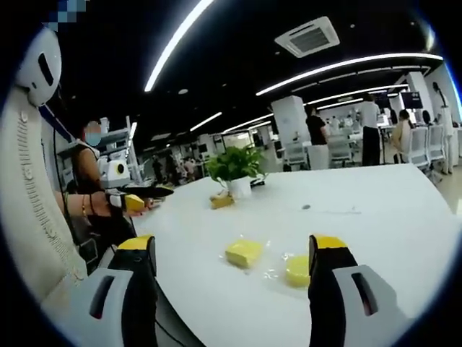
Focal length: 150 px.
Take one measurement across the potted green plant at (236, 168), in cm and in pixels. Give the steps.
Actual span ≈ 27.0 cm
Opposite edges: (226, 182), (254, 148)
Span in the image = √((254 - 226)² + (182 - 148)²) = 44 px
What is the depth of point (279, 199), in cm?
76.1
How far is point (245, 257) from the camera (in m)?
0.351
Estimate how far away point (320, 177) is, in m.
0.877
